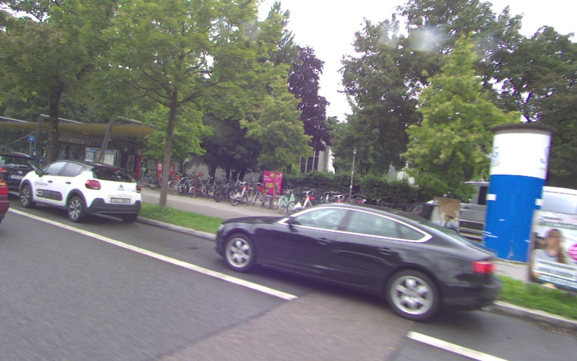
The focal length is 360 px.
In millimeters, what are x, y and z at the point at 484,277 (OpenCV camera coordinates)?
(2410, 1154, 4506)

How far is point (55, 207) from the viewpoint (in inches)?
353

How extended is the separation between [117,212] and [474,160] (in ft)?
39.3

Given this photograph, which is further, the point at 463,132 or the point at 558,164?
the point at 558,164

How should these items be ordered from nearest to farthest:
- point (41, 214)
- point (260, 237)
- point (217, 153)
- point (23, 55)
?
point (260, 237)
point (41, 214)
point (23, 55)
point (217, 153)

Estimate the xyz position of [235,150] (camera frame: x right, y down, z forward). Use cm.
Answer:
(-425, -226, 2831)

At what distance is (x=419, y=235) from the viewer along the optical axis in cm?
500

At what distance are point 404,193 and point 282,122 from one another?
1920 centimetres

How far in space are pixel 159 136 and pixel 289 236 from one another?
630 inches

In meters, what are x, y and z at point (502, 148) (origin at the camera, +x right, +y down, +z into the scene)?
(6.22, -0.90, 10.76)

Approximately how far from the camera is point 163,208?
10.8m

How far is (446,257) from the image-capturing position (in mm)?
4703

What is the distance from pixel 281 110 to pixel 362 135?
9983mm

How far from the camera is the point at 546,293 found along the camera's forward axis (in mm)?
6436

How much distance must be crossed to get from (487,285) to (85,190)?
8370mm

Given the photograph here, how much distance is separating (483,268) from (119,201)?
8039 mm

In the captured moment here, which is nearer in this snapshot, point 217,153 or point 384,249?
point 384,249

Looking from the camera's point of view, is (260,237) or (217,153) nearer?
(260,237)

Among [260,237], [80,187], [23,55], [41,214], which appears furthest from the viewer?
[23,55]

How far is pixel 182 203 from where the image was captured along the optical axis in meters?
15.1

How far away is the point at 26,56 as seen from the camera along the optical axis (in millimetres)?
11383

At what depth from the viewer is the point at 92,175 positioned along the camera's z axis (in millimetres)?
8636

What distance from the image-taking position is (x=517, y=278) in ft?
27.6
